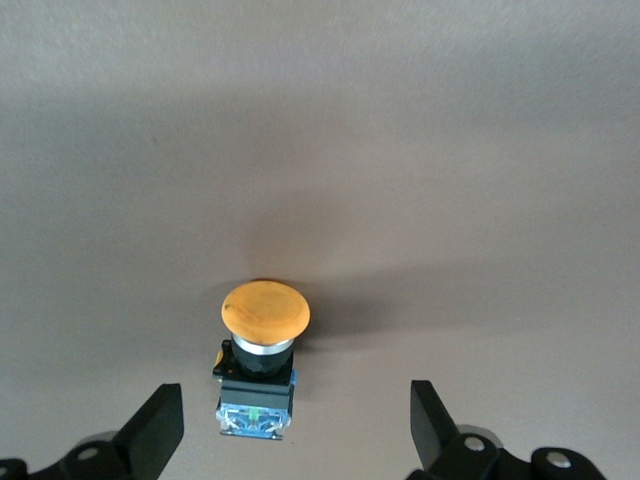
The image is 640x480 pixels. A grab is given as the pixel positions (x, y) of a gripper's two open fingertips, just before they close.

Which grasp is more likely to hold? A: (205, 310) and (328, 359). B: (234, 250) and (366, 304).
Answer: A

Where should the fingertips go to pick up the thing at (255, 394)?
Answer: [[197, 345], [315, 359]]

